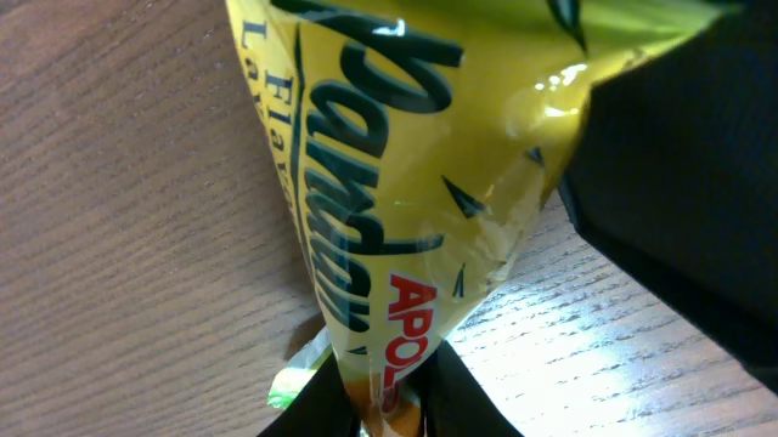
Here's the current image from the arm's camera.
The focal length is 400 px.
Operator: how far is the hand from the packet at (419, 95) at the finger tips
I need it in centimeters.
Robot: Roughly 7 cm.
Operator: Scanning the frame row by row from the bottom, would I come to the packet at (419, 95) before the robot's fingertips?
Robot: No.
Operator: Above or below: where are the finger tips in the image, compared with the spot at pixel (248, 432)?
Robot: Above.
